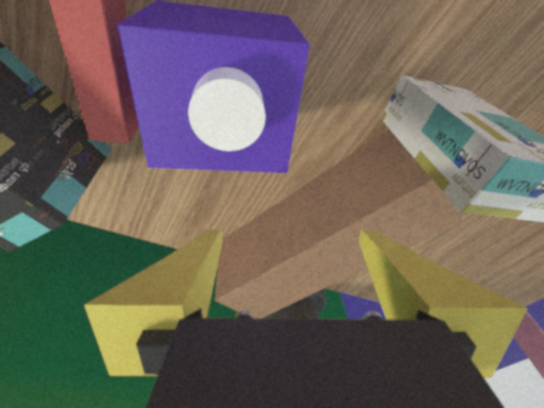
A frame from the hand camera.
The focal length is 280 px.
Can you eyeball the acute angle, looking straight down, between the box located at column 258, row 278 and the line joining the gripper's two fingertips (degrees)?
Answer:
39°
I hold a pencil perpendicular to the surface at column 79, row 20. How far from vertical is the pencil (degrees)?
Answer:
0°
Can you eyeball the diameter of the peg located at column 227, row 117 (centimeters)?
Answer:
3 centimetres
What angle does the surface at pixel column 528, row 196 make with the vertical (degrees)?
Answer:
90°
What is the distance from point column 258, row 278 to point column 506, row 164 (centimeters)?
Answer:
18 centimetres
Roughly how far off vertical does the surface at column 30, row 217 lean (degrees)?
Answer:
90°
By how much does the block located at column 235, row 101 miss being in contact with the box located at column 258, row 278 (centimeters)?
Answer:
7 centimetres
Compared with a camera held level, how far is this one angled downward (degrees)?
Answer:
48°
